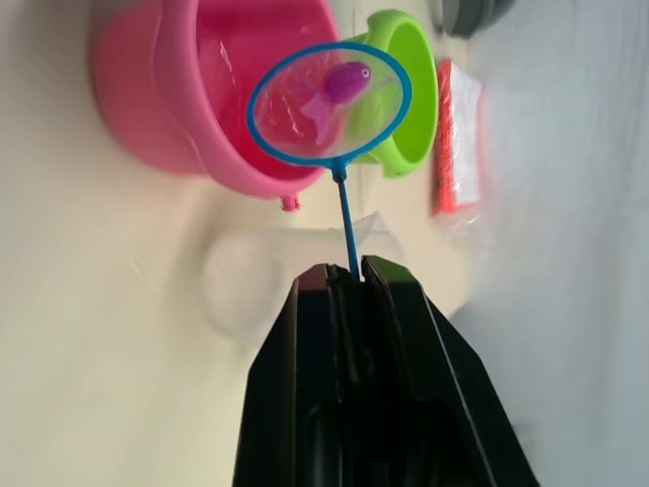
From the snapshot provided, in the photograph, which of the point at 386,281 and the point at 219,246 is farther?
the point at 219,246

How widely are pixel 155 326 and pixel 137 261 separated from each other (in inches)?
1.62

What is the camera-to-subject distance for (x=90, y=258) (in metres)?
0.20

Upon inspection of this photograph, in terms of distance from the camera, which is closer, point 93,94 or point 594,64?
point 93,94

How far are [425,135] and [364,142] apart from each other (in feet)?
0.54

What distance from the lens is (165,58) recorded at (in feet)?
0.50

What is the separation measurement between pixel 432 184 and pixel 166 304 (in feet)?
1.32

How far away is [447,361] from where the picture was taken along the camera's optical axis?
61 mm

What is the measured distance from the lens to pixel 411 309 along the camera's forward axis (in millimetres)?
67

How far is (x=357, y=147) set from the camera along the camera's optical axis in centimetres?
17.0

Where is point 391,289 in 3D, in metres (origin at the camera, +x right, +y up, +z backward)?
(0.012, -0.009, -0.071)

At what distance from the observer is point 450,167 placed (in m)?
0.57

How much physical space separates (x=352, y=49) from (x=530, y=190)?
0.61 meters

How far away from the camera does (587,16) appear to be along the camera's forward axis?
1.928ft

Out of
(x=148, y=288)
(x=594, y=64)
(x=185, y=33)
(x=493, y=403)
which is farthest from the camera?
(x=594, y=64)

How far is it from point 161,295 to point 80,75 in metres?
0.12

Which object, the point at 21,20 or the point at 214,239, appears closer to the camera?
the point at 21,20

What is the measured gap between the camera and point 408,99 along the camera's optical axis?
175 mm

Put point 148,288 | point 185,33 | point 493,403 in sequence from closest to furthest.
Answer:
1. point 493,403
2. point 185,33
3. point 148,288

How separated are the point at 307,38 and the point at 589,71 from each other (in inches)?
23.27

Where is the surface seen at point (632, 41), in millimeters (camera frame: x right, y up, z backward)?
(445, 288, -568)

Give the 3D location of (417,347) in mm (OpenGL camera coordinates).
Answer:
(14, -16, -61)

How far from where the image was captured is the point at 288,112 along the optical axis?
0.18 m
